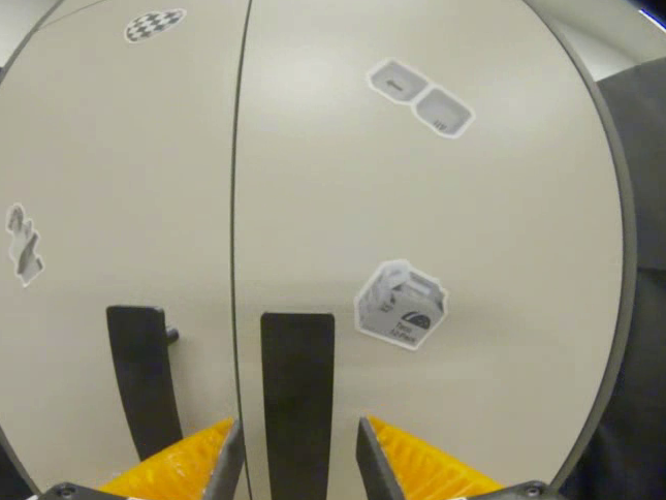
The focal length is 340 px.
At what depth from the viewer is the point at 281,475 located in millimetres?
130

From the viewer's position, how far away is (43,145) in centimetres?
15.3

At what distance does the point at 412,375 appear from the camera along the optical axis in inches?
6.43

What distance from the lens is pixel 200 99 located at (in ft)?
0.535

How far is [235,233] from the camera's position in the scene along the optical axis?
0.161m

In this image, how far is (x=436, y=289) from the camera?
16.5 cm

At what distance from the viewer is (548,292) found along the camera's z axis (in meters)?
0.168

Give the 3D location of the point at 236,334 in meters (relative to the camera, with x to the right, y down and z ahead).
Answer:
(-0.049, 0.049, 0.160)

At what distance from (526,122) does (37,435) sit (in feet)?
1.451

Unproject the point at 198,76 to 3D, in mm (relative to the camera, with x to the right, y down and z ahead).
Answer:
(-75, -123, 164)

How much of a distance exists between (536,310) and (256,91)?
8.36 inches

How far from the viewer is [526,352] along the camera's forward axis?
0.547 ft

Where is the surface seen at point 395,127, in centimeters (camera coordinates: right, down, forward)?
(3.5, -7.5, 16.6)

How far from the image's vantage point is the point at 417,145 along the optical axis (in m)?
0.166

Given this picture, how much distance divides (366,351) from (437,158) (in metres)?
0.122

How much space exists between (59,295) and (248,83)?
0.605ft

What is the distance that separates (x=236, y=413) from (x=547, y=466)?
0.821 ft

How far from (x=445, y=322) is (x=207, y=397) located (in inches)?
5.51
